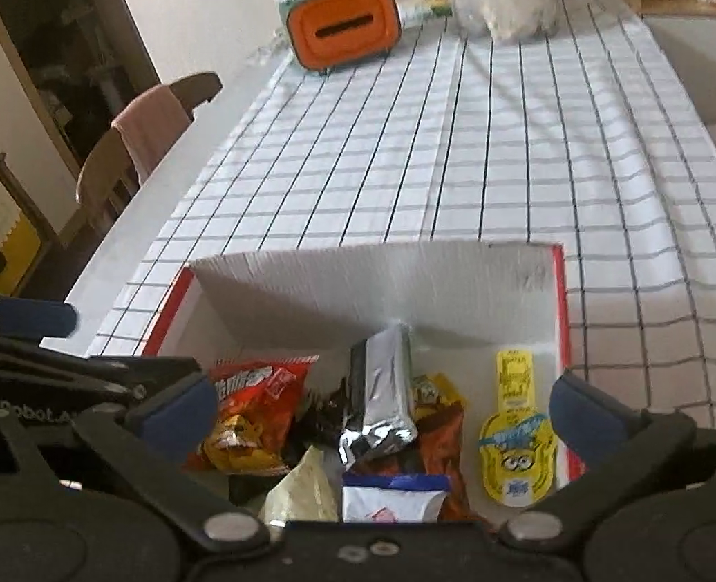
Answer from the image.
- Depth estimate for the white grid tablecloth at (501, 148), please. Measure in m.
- The depth is 0.566 m.
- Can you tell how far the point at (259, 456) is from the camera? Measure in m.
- Approximately 0.310 m.
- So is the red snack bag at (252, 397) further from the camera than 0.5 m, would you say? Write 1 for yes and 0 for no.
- 0
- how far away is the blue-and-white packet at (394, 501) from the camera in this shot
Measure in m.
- About 0.266 m from the camera.
